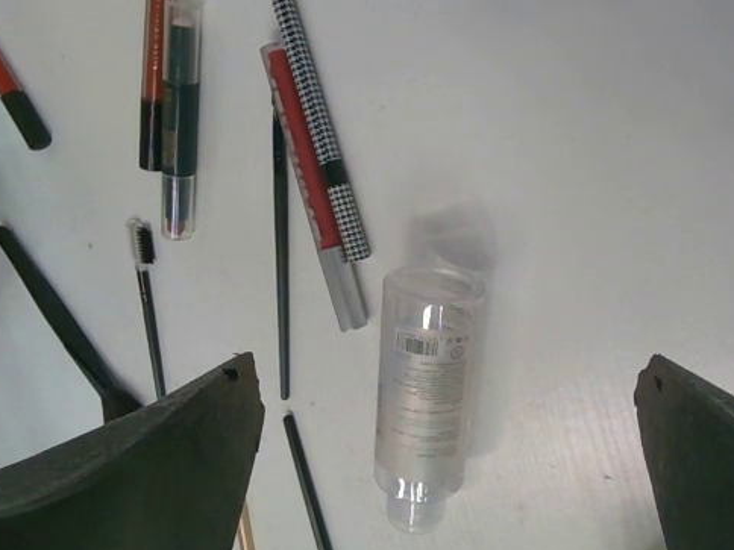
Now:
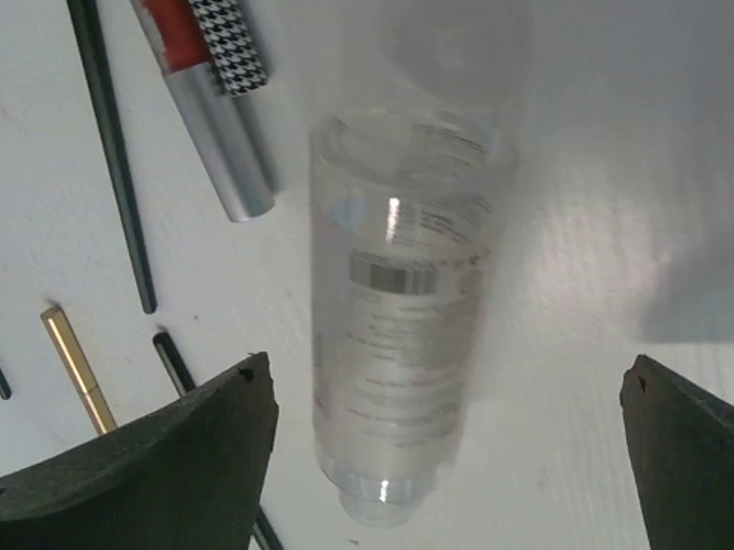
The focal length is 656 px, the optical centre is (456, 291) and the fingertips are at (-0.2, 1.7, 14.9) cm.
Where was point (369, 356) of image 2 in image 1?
[404, 392]
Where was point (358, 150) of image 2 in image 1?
[408, 284]
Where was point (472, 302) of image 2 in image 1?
[459, 365]
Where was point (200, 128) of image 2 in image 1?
[332, 279]
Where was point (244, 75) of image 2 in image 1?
[358, 252]
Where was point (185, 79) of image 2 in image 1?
[328, 254]
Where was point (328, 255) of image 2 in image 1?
[387, 340]
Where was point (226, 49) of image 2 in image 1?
[350, 239]
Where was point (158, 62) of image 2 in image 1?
[315, 245]
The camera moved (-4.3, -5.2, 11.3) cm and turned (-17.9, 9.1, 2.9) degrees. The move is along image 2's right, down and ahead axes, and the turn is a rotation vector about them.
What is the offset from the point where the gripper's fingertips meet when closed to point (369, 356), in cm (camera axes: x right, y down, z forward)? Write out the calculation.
Match in image 1: (404, 392)
Lens distortion: small
With the camera's turn undone = (404, 392) rotated by (17.9, -9.1, -2.9) degrees = (296, 190)
Parallax in y = 190 − 356 = -166 px
Pixels from centre = 190 − 291 = -101 px
Depth = (focal length × move down − pixels from centre × move ahead) / parallax = (656 × (-5.2) − (-101) × 11.3) / (-166) = (-3411.2 − (-1141.3)) / (-166) = -2269.9 / (-166) = 13.7 cm
Right of the camera = (x − centre x) × depth / focal length = (369 − 456) × 13.7 / 656 = -1.8 cm
Down from the camera = (y − centre y) × depth / focal length = (356 − 291) × 13.7 / 656 = 1.4 cm
Offset = (right, down, depth) − fingertips = (-1.8, 1.4, 13.7) − (-0.2, 1.7, 14.9) = (-1.6, -0.3, -1.2) cm
Between the fingers? maybe
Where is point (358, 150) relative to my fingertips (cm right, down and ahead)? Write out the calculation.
Match in image 1: (408, 284)
Lens distortion: small
With the camera's turn undone = (408, 284) rotated by (17.9, -9.1, -2.9) degrees = (289, 74)
Parallax in y = 74 − 150 = -76 px
Pixels from centre = 74 − 291 = -217 px
Depth = (focal length × move down − pixels from centre × move ahead) / parallax = (656 × (-5.2) − (-217) × 11.3) / (-76) = (-3411.2 − (-2452.1)) / (-76) = -959.1 / (-76) = 12.6 cm
Right of the camera = (x − centre x) × depth / focal length = (358 − 456) × 12.6 / 656 = -1.9 cm
Down from the camera = (y − centre y) × depth / focal length = (150 − 291) × 12.6 / 656 = -2.7 cm
Offset = (right, down, depth) − fingertips = (-1.9, -2.7, 12.6) − (-0.2, 1.7, 14.9) = (-1.7, -4.4, -2.3) cm
Between the fingers? no
